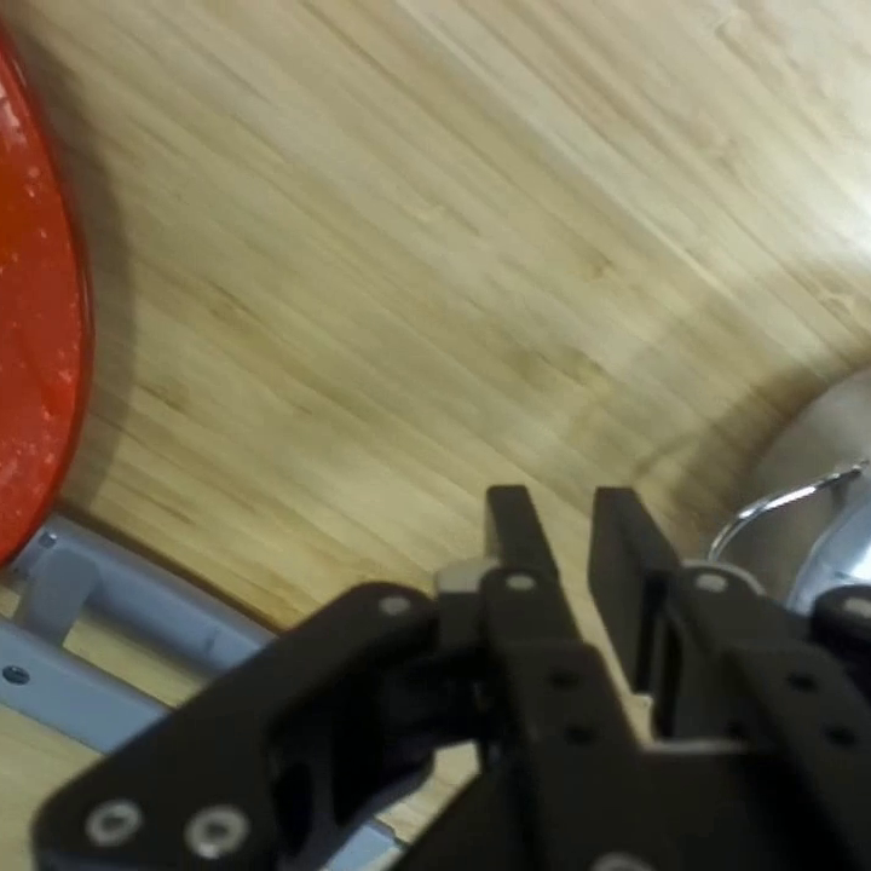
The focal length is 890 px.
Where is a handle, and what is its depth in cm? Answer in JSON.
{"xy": [847, 473], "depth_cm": 22.6}
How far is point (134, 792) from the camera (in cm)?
8.6
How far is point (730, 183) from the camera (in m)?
0.23
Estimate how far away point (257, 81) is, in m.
0.22
